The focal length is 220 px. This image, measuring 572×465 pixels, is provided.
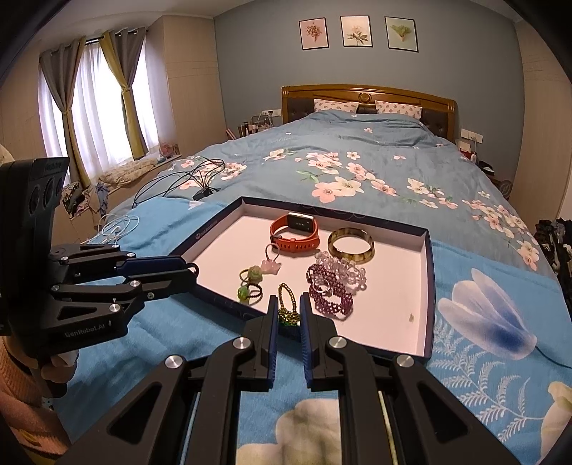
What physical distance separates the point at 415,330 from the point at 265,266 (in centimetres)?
18.0

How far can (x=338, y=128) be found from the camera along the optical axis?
52.89 inches

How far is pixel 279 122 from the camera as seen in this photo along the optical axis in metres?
2.266

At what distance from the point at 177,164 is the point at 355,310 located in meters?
1.185

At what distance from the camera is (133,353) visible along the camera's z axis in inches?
6.73

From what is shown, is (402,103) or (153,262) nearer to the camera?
(153,262)

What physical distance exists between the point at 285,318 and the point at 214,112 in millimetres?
3026

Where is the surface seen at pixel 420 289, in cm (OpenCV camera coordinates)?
(15.1, 4.7, 21.3)

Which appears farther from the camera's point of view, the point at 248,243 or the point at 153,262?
the point at 248,243

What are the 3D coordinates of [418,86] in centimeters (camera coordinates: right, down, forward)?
(123.5, -152.0, 135.5)

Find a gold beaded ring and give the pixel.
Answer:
(286,314)

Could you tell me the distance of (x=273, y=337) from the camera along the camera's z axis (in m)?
0.089

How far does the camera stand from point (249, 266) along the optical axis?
0.880 ft

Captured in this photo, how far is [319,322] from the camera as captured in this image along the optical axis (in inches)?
3.78

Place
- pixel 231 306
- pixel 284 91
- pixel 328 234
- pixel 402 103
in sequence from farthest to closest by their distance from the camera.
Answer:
pixel 284 91 → pixel 402 103 → pixel 328 234 → pixel 231 306

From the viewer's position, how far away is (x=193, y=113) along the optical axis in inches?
82.67

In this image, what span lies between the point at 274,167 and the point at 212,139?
2.393 metres

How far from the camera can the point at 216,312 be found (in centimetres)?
21.7
